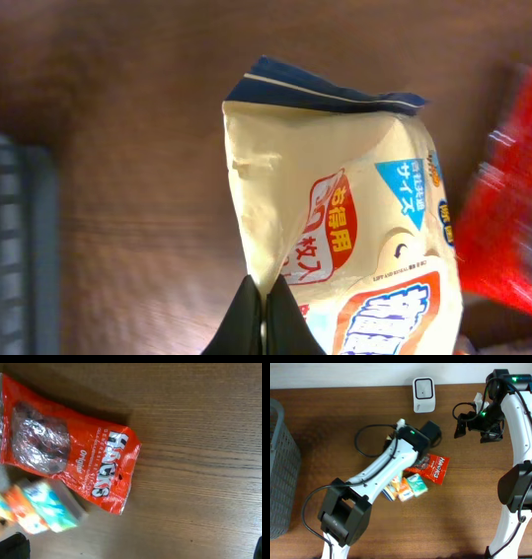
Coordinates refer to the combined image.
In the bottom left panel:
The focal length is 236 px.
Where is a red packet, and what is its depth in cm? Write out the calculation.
Pixel: (66, 446)
Endpoints: (0, 419), (131, 475)
Span in pixels = sqrt((131 - 0)^2 + (475 - 419)^2) = 142 px
Real span: about 15.8 cm
Distance = focal length * real span / span in pixels = 236 * 15.8 / 142 = 26.3 cm
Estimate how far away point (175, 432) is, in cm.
23.7
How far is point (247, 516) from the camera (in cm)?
25.7
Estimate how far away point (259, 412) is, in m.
0.21
